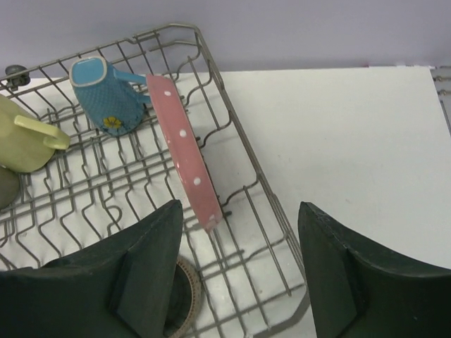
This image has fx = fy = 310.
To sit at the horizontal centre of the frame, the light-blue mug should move right.
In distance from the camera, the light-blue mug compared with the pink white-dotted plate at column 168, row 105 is farther.
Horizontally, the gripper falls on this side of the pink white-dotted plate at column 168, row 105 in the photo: right
